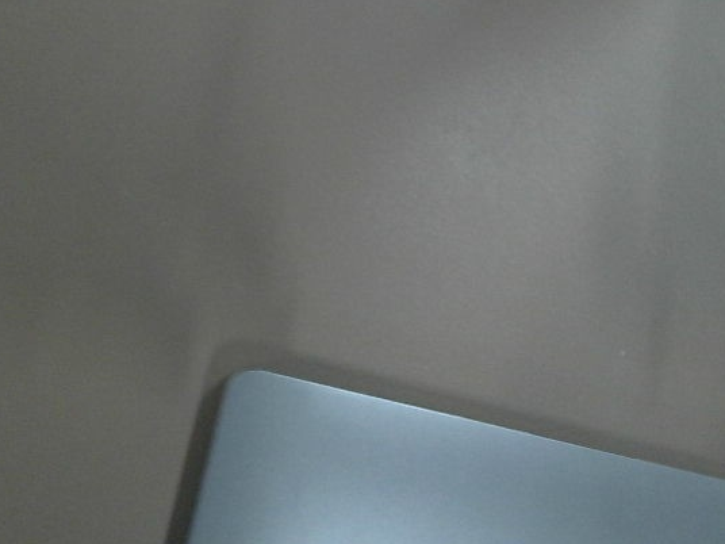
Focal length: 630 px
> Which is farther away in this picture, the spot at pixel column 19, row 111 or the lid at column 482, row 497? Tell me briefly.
Farther: the lid at column 482, row 497
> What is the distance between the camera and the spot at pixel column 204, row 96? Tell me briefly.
The depth is 23.7 cm.
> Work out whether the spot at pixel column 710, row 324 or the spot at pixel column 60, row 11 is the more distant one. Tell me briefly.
The farther one is the spot at pixel column 710, row 324.
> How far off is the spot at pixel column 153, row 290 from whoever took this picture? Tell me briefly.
Estimated at 22.6 cm.
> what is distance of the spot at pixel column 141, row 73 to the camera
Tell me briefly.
23.1 cm.
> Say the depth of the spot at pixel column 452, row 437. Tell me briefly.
That's 24.9 cm.
